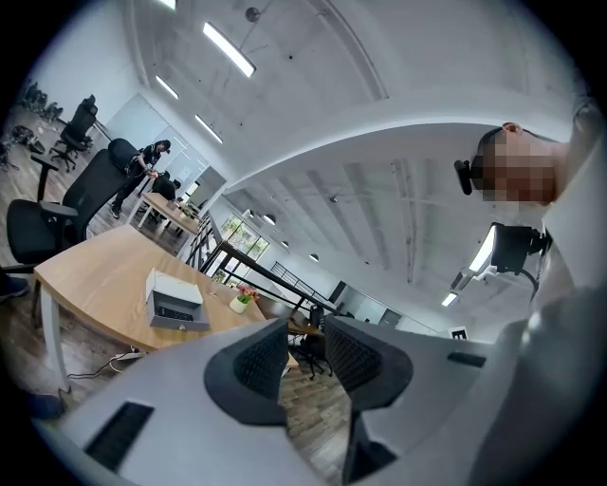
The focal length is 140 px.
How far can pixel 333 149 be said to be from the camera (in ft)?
3.379

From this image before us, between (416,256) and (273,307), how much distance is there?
3.920 metres

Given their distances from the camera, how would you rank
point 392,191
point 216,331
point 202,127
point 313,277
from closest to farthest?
point 216,331
point 392,191
point 202,127
point 313,277

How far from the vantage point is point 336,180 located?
132.40 inches

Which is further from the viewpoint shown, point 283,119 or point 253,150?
point 253,150

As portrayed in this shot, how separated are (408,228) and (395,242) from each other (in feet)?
3.514

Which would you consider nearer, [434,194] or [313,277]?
[434,194]

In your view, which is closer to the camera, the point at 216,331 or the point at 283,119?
the point at 216,331

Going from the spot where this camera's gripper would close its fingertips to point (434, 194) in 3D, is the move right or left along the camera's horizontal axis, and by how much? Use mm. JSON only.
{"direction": "right", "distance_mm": 2111}

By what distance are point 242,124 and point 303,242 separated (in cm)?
546.5

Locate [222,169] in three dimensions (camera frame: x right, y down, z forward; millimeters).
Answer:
(-3039, -2756, 4424)

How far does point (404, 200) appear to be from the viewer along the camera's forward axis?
227.7cm

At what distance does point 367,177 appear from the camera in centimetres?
265.8

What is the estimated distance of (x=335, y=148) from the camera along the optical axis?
3.308 ft

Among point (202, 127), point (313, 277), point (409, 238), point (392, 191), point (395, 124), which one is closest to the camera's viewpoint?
point (395, 124)

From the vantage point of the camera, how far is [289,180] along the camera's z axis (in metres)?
4.537

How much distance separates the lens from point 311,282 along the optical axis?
258.06 inches

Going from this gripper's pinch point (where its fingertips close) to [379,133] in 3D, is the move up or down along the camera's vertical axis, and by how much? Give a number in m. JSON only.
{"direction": "up", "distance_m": 0.742}

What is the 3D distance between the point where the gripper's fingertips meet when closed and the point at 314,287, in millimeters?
6653

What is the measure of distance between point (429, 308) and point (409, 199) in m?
4.765

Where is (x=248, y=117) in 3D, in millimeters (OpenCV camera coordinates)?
(-1544, -3413, 2906)

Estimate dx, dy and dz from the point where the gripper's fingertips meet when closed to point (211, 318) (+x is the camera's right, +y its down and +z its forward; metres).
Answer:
(-0.491, 0.324, 0.501)

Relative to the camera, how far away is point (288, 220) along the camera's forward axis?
704.7 cm

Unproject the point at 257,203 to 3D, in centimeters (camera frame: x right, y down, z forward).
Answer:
(-249.8, -213.9, 701.0)

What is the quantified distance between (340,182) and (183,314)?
3.652 metres

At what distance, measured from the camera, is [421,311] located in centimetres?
430.6

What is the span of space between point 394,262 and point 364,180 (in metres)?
3.304
